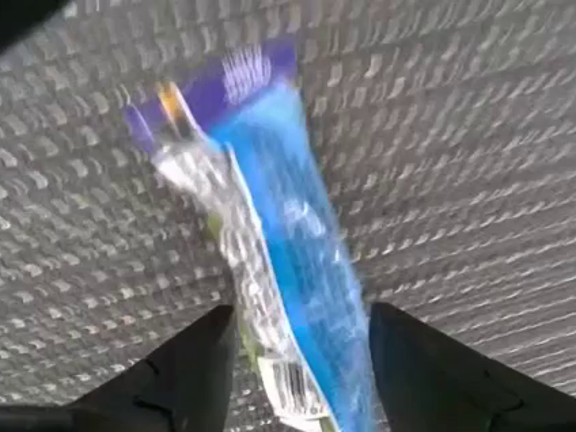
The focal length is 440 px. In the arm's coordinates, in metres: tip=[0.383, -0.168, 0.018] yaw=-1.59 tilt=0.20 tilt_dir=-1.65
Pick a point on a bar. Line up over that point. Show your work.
Bar: at (283, 273)
Where the gripper would land: (297, 309)
Gap right in the picture ≈ -0.003 m
Gap up in the picture ≈ 0.010 m
Picture right, in the arm's axes = (cos(yaw), sin(yaw)) = (cos(-1.59), sin(-1.59)) = (-0.019, -1.000)
Picture up, in the arm's axes = (-sin(yaw), cos(yaw)) = (1.000, -0.019)
Move = gap right * picture right + gap up * picture up = -0.003 * (-0.019, -1.000) + 0.010 * (1.000, -0.019) = (0.010, 0.003) m
Goal = tip + move = (0.383, -0.168) + (0.010, 0.003) = (0.393, -0.165) m
Distance to move = sqrt(0.010^2 + 0.003^2) = 0.010 m
Lined up before the move (within 0.02 m)? 0.010 < 0.02, so yes
